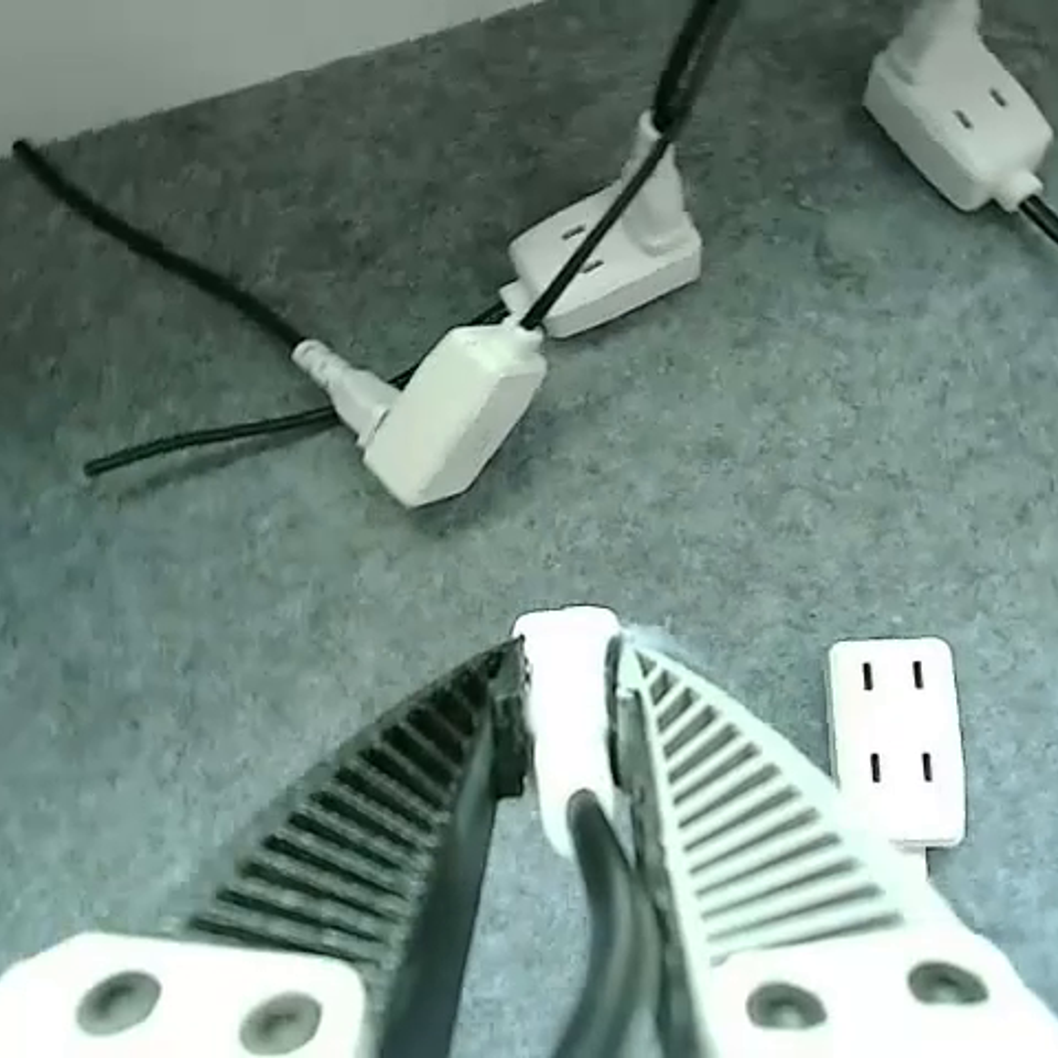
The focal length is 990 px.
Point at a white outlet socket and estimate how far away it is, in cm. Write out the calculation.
Pixel: (895, 739)
Edges: (832, 750), (962, 740)
Span in the image = √((962 − 832)² + (750 − 740)²) = 130 px
True span ≈ 3.0 cm
Distance from the camera = focal length × true span ÷ span in the image = 990 × 3.0 ÷ 130 = 22.8 cm
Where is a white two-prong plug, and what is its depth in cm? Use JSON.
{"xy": [565, 662], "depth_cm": 13.3}
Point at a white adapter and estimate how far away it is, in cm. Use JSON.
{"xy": [452, 415], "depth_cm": 25.2}
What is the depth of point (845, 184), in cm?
29.6
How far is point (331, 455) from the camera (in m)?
0.290
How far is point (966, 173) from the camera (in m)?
0.277
